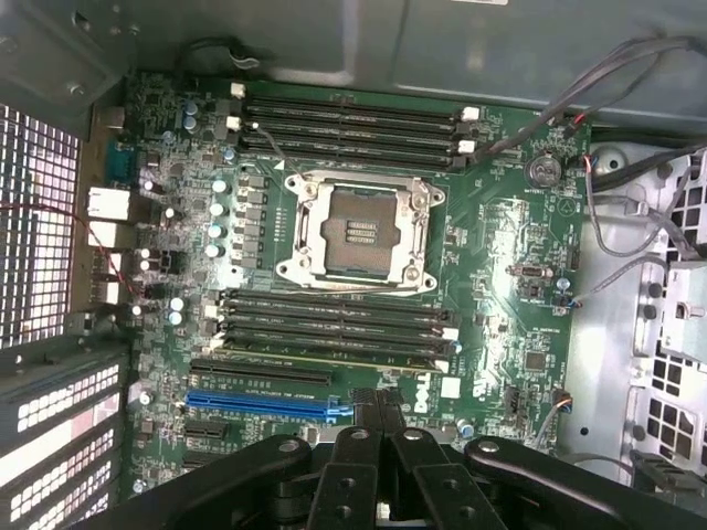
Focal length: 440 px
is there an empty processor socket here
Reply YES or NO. YES
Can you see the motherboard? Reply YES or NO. YES
